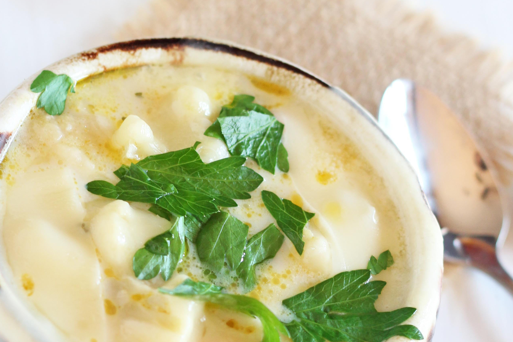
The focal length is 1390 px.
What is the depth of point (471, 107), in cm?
42.3
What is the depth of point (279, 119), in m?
0.34
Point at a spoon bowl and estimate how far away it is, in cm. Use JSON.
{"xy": [443, 163], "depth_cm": 39.6}
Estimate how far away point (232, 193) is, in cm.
31.6
